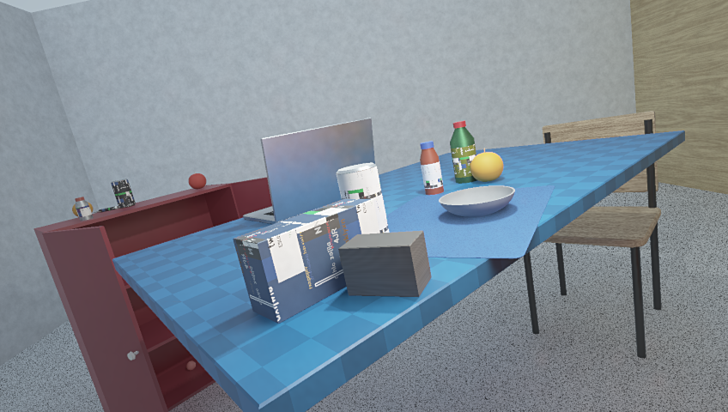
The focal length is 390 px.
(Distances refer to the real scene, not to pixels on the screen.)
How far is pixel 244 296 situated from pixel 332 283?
13.2 centimetres

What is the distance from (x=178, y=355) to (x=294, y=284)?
1935 mm

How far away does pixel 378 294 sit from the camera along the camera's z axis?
425 millimetres

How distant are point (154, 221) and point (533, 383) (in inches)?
71.62

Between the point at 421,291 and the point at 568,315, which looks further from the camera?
the point at 568,315

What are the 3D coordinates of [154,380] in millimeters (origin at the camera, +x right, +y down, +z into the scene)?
(-706, 590, 1308)

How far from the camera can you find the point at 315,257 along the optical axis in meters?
0.438

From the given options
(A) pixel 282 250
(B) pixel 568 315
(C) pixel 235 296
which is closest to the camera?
(A) pixel 282 250

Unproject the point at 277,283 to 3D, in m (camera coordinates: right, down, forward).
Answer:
(-0.090, 0.081, 0.406)

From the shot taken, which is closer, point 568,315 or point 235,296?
point 235,296

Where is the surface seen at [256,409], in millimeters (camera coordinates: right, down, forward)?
(-81, 153, 290)

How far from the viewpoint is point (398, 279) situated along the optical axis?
1.340 feet

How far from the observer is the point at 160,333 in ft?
5.694

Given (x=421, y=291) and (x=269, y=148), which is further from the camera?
(x=269, y=148)

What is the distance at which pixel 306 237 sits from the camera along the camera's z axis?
43.0 centimetres

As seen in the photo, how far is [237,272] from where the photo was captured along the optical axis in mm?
612

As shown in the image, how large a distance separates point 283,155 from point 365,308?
1.813 ft

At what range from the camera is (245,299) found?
0.496m

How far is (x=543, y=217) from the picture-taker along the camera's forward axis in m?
0.575

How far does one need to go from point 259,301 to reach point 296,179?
0.512 metres

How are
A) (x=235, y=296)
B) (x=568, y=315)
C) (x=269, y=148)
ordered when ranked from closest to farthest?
(x=235, y=296)
(x=269, y=148)
(x=568, y=315)

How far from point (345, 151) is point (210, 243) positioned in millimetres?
389

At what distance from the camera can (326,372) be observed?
1.058ft
